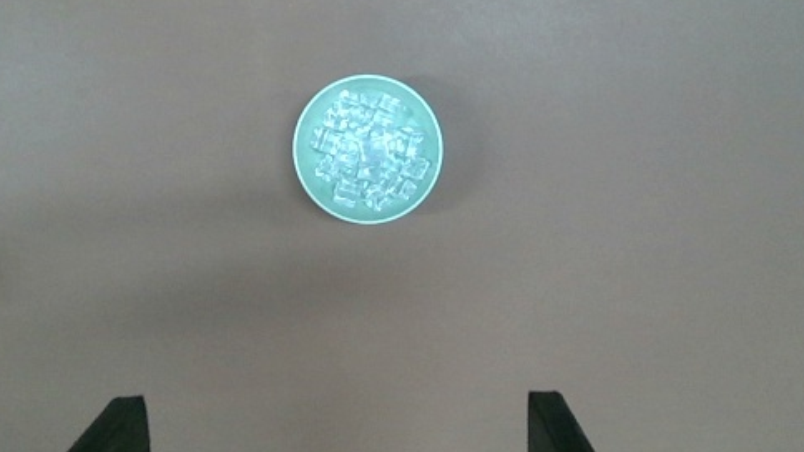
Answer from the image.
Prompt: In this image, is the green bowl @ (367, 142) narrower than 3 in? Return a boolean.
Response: False

